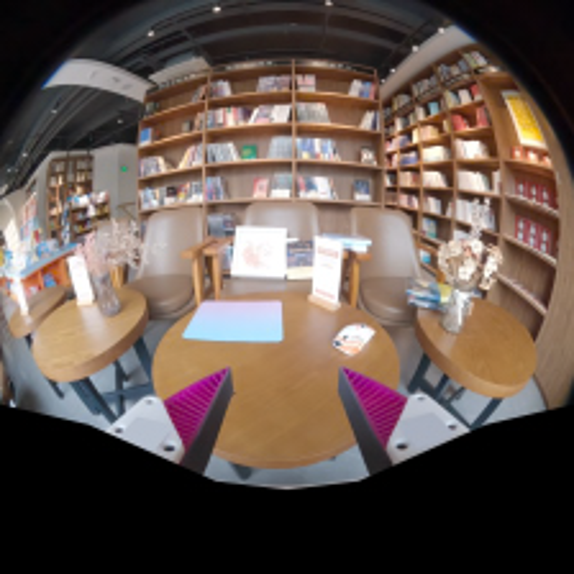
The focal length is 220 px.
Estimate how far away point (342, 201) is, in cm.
198.3
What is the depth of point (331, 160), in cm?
179.4
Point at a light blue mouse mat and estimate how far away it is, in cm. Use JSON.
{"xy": [237, 321], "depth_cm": 60.4}
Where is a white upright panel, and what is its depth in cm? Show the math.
Location: (260, 252)
Opposite edges: (234, 252), (285, 252)
Span in pixels = 285 − 234 = 51 px
Actual span ≈ 28.0 cm
Depth = focal length × actual span / span in pixels = 220 × 28.0 / 51 = 120.8 cm
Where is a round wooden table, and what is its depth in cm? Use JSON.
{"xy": [283, 385], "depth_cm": 40.4}
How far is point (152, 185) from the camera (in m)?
2.042
